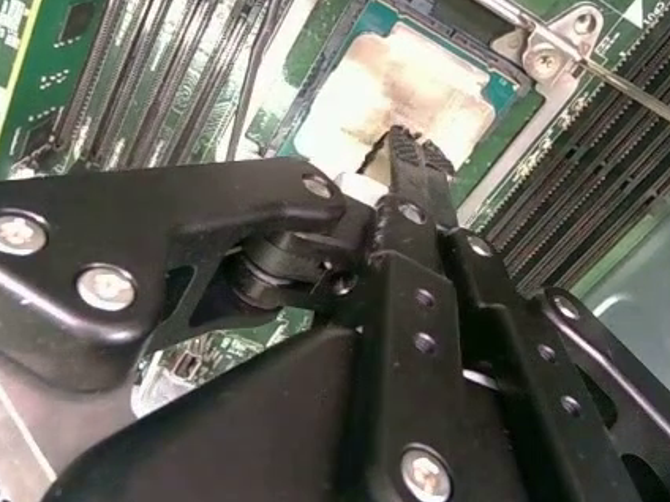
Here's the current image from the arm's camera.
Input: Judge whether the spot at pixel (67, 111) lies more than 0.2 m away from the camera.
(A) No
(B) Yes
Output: (A) No
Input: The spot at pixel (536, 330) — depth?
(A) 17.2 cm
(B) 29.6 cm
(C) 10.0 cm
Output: (C) 10.0 cm
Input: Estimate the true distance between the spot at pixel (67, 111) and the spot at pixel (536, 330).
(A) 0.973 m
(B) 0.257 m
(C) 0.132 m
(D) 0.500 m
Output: (C) 0.132 m
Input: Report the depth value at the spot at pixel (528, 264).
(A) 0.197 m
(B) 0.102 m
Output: (A) 0.197 m
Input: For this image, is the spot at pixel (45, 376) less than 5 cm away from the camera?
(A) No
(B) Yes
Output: (A) No
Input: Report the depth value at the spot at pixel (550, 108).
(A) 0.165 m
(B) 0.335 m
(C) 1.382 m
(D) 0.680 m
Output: (A) 0.165 m
